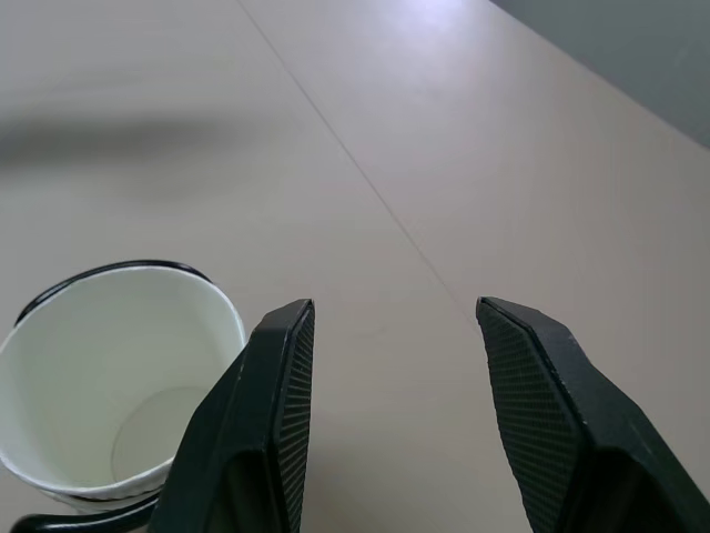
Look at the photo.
Q1. What's the depth of the spot at (442,227) in this frame in millimetres? Roughly is fine.
A1. 338 millimeters

Q2. Given the spot at (377,267) and the spot at (407,460), return the one closer to the camera.
A2. The spot at (407,460)

Q3. depth of the spot at (497,61)
Give it in millimetres. Roughly is fine.
A3. 536 millimeters

Q4. Tell me the distance from the camera to the spot at (287,53). Give it in millimetres. Roughly is fine.
A4. 488 millimeters

Q5. How far from the camera would you say the spot at (237,260) is in millimetres? Roughly is fine.
A5. 295 millimeters

Q6. Tell me how far into the scene the spot at (102,433) sits, measured from the camera. Give it in millimetres. Roughly is fine.
A6. 202 millimeters

